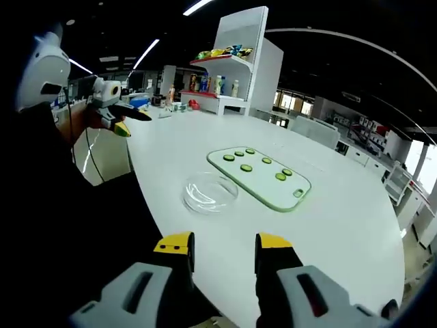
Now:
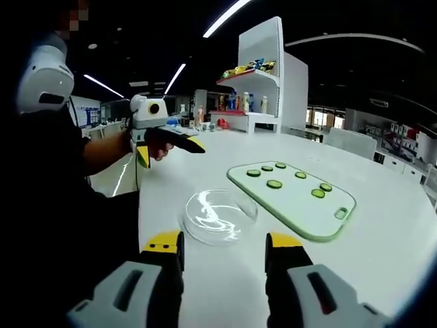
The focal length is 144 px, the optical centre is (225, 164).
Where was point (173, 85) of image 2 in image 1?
[142, 60]
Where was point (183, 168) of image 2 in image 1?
[167, 152]
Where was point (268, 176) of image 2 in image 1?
[240, 161]
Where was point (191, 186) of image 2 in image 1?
[179, 167]
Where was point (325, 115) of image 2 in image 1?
[293, 99]
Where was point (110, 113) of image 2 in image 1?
[78, 90]
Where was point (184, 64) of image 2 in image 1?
[158, 40]
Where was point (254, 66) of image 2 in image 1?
[231, 52]
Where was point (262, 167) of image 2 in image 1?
[235, 153]
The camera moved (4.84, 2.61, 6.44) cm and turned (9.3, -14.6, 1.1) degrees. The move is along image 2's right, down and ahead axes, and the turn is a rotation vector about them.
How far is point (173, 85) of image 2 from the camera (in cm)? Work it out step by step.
In image 1: (142, 60)
Lens distortion: too large to triangulate
Estimated depth: about 562.1 cm
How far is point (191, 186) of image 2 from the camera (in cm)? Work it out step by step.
In image 1: (179, 167)
Lens distortion: small
Without the rotation = (179, 167) rotated by (-9.3, 14.6, -1.1) degrees = (217, 191)
Shift in x = 217 - 191 = 26 px
Pixels from centre = 217 - 225 = -8 px
Depth = (focal length * move right - pixels from centre * move ahead) / shift = (144 * 4.84 - (-8) * 6.44) / 26 = (696.96 - (-51.52)) / 26 = 748.48 / 26 = 28.8 cm
